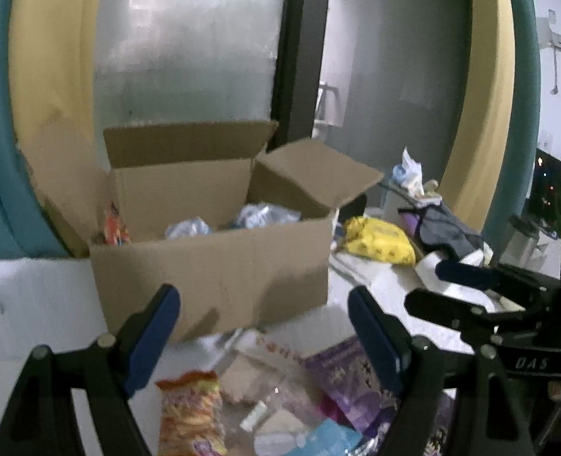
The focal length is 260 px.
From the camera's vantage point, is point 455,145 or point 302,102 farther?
point 455,145

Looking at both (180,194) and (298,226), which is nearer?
(298,226)

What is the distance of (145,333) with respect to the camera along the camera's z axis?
0.248 feet

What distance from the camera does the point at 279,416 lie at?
19.1 cm

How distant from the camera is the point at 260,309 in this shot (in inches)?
10.87

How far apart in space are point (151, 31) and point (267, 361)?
0.523 m

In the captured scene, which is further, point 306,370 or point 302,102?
point 302,102

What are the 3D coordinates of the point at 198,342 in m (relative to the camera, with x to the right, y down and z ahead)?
(-0.093, 0.134, 0.267)

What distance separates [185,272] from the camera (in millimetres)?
222

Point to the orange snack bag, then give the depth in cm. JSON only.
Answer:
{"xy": [192, 421], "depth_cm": 15.3}

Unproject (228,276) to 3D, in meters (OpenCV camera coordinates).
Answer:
(-0.051, 0.048, 0.246)

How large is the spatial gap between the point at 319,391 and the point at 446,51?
1071mm

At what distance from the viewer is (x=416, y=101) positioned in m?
0.673

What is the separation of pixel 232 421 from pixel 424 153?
0.985 m

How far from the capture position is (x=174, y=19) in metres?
0.312

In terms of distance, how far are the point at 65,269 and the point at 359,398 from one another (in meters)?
0.431

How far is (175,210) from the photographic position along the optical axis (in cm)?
44.5

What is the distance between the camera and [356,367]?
8.40 inches
